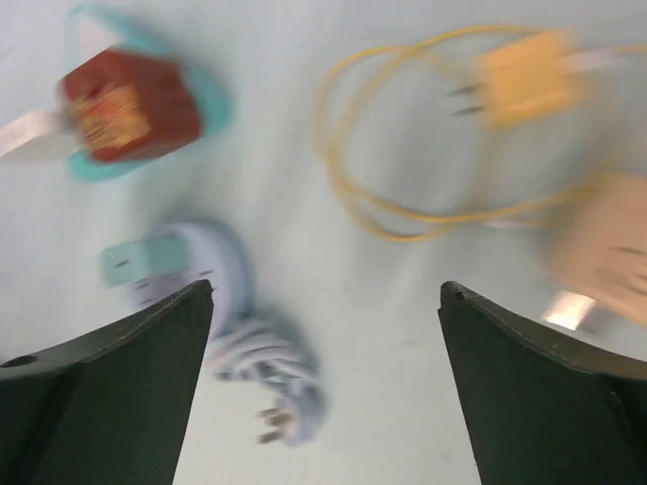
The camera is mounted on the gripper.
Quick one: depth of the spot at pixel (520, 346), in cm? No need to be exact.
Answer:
Maybe 9 centimeters.
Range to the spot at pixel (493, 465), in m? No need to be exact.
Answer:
The spot at pixel (493, 465) sits about 0.10 meters away.
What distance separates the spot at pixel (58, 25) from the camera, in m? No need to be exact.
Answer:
Roughly 0.36 meters.
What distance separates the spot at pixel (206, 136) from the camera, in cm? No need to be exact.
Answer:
Roughly 31 centimeters from the viewpoint.
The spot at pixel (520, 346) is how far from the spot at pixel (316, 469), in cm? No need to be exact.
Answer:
Roughly 27 centimeters.
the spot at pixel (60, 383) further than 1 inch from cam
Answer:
Yes.
